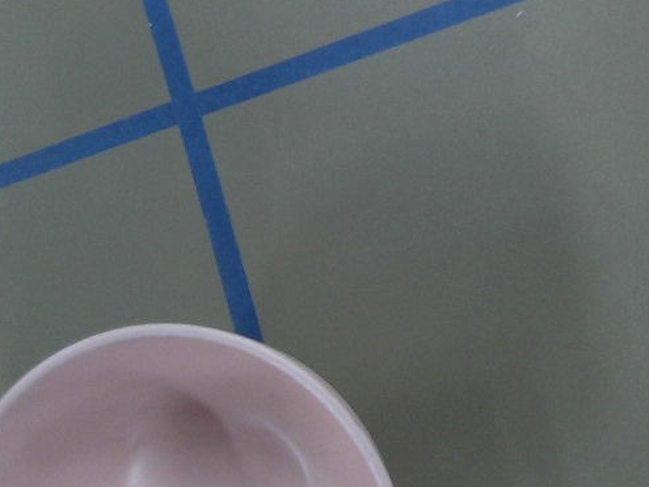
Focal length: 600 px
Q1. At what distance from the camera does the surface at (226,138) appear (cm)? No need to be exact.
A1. 24 cm.

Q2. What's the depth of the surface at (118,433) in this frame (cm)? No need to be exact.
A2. 19 cm.

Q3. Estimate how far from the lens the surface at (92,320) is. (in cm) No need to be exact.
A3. 24 cm.

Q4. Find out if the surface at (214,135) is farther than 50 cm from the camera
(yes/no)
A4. No.

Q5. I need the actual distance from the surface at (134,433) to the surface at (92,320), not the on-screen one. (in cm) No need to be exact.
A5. 6 cm.

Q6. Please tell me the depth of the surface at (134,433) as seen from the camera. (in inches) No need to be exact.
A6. 8 in.

